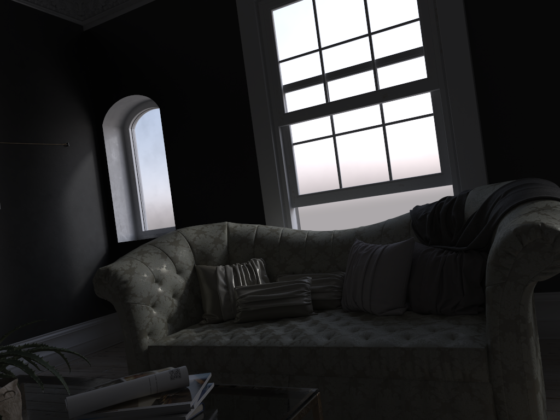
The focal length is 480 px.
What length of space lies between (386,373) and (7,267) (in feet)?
11.7

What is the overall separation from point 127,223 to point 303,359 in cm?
359

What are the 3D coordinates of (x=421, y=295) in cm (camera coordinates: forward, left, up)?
(276, -80, -43)

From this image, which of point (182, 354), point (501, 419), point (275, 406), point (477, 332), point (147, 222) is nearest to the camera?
point (275, 406)

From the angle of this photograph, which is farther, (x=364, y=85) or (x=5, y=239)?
(x=5, y=239)

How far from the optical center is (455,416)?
2.15 metres

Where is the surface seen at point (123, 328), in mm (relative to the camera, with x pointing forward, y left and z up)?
(3092, 996, -697)

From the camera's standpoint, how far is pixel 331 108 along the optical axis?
13.1 feet

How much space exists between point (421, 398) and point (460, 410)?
0.17 meters

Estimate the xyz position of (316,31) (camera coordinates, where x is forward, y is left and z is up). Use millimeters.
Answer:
(4033, -307, 1561)

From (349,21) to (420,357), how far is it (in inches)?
110

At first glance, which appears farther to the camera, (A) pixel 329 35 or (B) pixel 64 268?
(B) pixel 64 268

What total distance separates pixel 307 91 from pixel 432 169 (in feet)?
4.04

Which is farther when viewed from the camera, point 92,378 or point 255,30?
point 255,30

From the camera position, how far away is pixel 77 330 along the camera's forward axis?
484cm

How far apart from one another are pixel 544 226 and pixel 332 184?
2.29m

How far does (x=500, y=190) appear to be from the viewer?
2.62 meters

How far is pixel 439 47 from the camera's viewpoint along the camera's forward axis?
358 centimetres

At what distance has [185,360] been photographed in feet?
9.47

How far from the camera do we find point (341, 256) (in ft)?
11.2

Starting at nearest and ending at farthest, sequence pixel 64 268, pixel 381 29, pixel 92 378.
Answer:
pixel 92 378 → pixel 381 29 → pixel 64 268

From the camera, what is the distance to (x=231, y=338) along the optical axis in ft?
9.49

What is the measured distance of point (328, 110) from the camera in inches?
158
